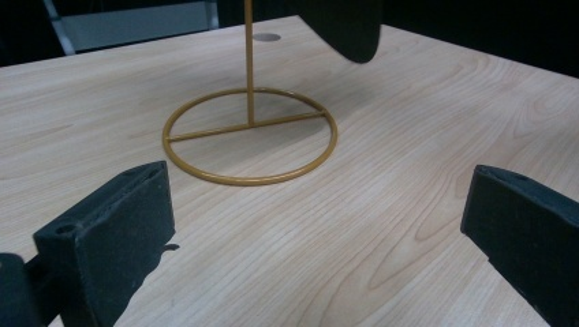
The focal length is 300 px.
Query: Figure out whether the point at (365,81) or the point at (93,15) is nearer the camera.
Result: the point at (365,81)
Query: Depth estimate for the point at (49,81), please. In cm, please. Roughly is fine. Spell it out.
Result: thirty-four centimetres
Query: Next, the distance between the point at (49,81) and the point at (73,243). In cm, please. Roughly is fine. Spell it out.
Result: thirty-nine centimetres
